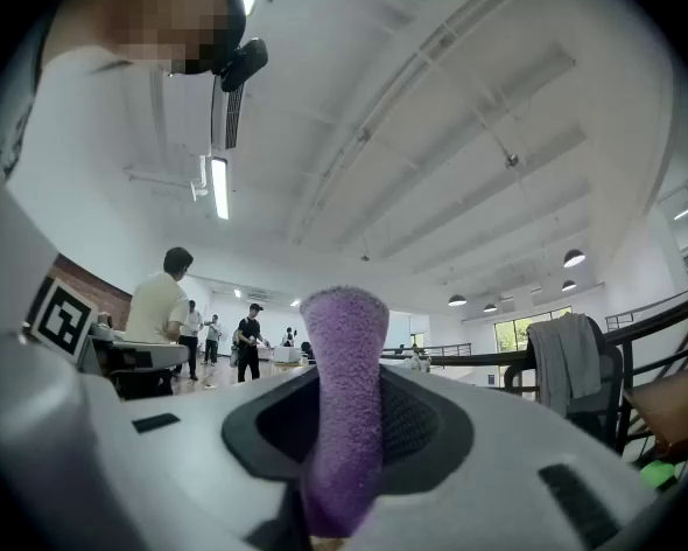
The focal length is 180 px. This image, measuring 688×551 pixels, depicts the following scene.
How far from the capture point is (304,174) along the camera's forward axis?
2.47m

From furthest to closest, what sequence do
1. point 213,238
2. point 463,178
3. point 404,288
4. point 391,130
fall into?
point 404,288, point 213,238, point 463,178, point 391,130

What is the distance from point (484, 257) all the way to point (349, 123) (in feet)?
16.35

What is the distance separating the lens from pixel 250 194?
2779 millimetres

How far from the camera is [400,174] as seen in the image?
254.6 cm

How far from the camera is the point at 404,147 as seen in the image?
2.10 metres

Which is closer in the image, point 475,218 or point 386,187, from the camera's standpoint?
point 386,187

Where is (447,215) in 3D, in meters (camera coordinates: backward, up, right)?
(-3.335, 1.303, 2.216)

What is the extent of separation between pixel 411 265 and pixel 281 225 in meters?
4.12

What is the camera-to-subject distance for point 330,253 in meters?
4.63

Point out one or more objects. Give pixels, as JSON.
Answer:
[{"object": "garment", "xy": [568, 360]}, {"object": "cloth", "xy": [345, 335]}]

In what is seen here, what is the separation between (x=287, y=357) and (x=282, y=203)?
8.900 feet

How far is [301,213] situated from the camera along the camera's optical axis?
3137 mm

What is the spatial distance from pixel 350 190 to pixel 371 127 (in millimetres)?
1222

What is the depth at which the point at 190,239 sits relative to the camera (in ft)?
10.25

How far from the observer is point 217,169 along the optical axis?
163.5cm

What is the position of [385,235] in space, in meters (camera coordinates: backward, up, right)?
(-4.229, 1.006, 1.029)
